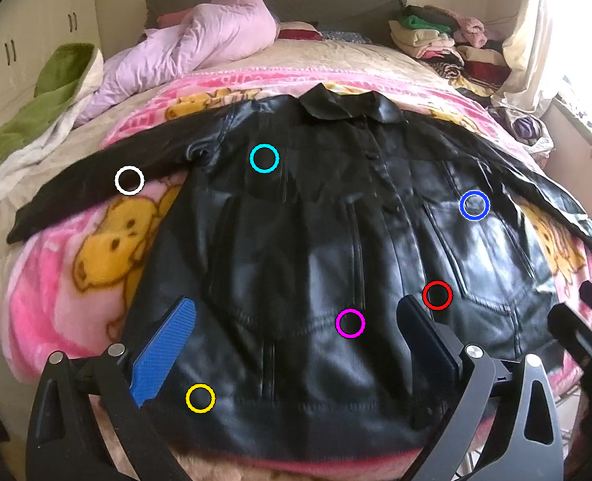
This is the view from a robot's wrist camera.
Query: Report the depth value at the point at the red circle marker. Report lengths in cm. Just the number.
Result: 18.9
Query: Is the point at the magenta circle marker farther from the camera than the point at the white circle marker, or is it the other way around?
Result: point at the white circle marker
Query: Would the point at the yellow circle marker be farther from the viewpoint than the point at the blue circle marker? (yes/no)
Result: no
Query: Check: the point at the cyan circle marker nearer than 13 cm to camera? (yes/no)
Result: no
